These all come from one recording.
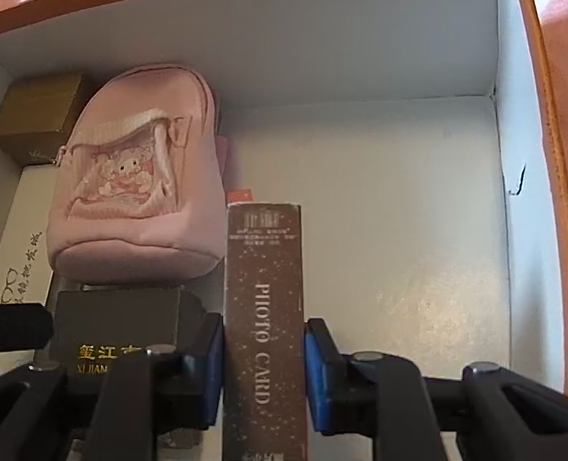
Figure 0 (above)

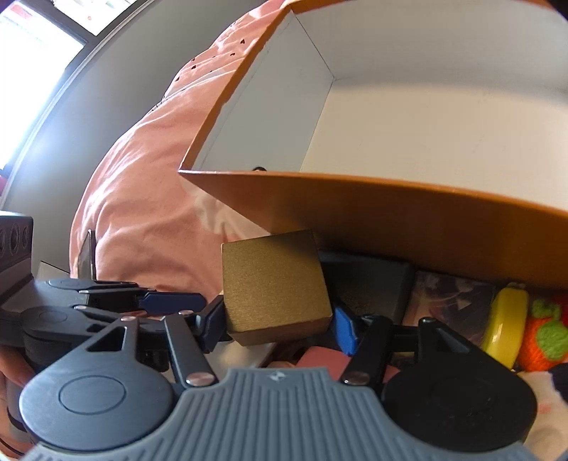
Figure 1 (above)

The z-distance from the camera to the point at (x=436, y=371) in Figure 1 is 51 millimeters.
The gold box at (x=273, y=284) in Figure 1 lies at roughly 134 millimeters from the camera.
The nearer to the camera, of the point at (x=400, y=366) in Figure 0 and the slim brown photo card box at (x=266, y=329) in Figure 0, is the point at (x=400, y=366) in Figure 0.
